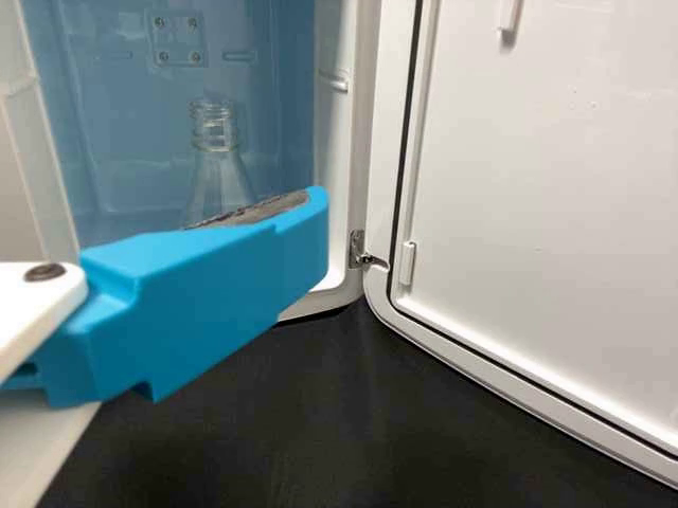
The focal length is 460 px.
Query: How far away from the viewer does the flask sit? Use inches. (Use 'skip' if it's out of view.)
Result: 14.7
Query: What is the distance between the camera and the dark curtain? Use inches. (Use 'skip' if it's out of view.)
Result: skip
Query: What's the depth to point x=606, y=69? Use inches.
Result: 8.6
